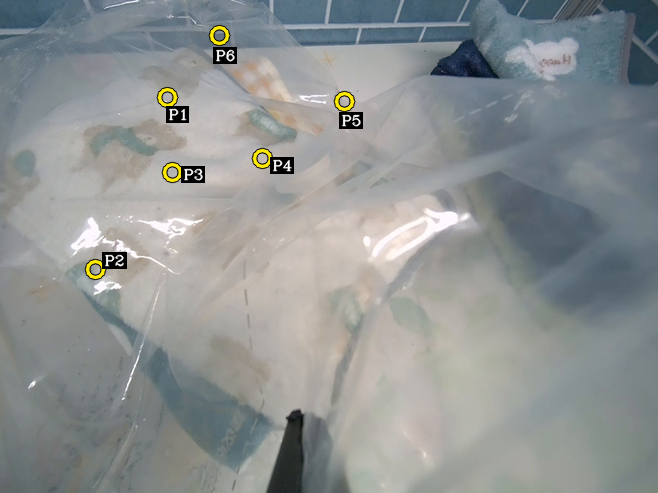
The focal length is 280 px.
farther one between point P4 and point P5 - Point P5
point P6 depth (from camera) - 0.41 metres
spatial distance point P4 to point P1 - 0.09 metres
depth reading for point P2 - 0.16 metres
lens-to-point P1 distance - 0.22 metres
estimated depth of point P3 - 0.19 metres
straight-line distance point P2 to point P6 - 0.39 metres
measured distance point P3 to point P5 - 0.28 metres
